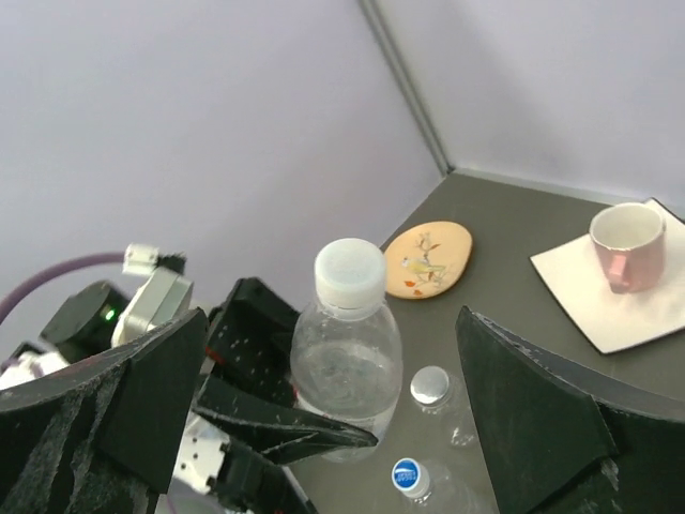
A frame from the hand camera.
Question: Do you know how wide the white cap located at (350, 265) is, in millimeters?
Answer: Roughly 30 millimeters.

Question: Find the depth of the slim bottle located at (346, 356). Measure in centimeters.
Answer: Roughly 22.4 centimeters.

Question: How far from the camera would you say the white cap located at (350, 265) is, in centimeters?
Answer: Roughly 18.0 centimeters.

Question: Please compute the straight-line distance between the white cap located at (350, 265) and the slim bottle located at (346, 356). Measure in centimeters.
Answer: Roughly 6.6 centimeters.

